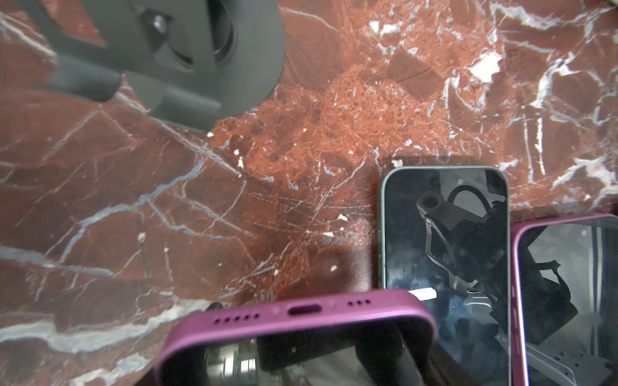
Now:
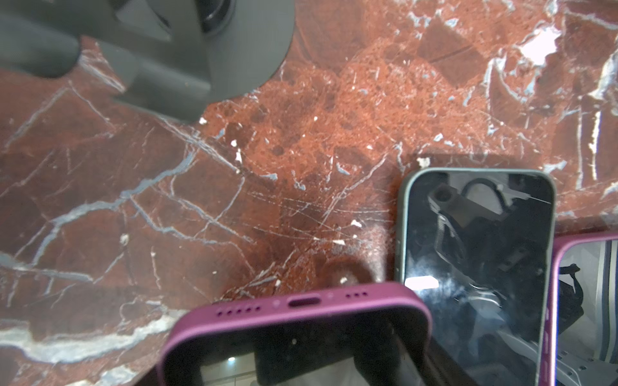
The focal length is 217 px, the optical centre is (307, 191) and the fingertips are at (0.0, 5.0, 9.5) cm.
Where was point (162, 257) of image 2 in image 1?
[174, 252]
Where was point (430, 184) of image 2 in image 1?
[402, 180]
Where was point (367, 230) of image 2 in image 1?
[352, 223]
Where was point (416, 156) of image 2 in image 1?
[390, 159]
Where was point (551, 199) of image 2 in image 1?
[505, 191]
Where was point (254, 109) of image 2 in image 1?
[253, 123]
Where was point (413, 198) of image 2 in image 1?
[388, 193]
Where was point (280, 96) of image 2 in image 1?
[275, 113]
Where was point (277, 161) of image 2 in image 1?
[273, 166]
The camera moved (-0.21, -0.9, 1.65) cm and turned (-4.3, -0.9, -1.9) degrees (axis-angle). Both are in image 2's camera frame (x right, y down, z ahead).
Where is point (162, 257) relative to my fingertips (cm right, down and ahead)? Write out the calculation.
Same point in image 1: (174, 252)
Lens distortion: small
Corrected for the turn = (174, 252) rotated by (4.3, 0.9, 1.9) degrees = (179, 230)
Parallax in y = 230 - 257 = -27 px
Pixels from centre = 230 - 191 = 39 px
Depth = (focal length × move down - pixels from centre × move ahead) / parallax = (217 × (-0.9) - 39 × 1.65) / (-27) = (-195.3 - 64.35) / (-27) = -259.65 / (-27) = 9.6 cm
Right of the camera ≈ -6.5 cm
Down from the camera ≈ 2.7 cm
Offset = (right, down, depth) - fingertips = (-6.5, 2.7, 9.6) - (0.0, 5.0, 9.5) = (-6.5, -2.3, 0.1) cm
Between the fingers? no
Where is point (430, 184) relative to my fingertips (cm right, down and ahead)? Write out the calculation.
Same point in image 1: (402, 180)
Lens distortion: small
Corrected for the turn = (402, 180) rotated by (4.3, 0.9, 1.9) degrees = (407, 167)
Parallax in x = 407 - 430 = -23 px
Pixels from centre = 407 - 307 = 100 px
Depth = (focal length × move right - pixels from centre × move ahead) / parallax = (217 × (-0.21) - 100 × 1.65) / (-23) = (-45.57 - 165) / (-23) = -210.57 / (-23) = 9.2 cm
Right of the camera = (x - centre x) × depth / focal length = (430 - 307) × 9.2 / 217 = 5.2 cm
Down from the camera = (y - centre y) × depth / focal length = (184 - 191) × 9.2 / 217 = -0.3 cm
Offset = (right, down, depth) - fingertips = (5.2, -0.3, 9.2) - (0.0, 5.0, 9.5) = (5.2, -5.3, -0.3) cm
Between the fingers? no
